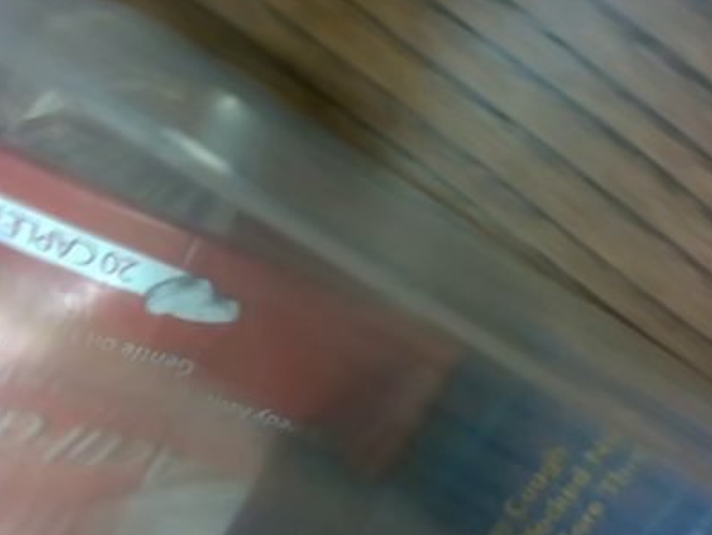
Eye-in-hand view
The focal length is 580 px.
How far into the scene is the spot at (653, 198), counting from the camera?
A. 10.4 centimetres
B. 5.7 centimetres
A
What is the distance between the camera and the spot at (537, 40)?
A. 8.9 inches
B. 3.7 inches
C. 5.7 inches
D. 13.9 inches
B
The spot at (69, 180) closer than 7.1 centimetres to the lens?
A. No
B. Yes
A
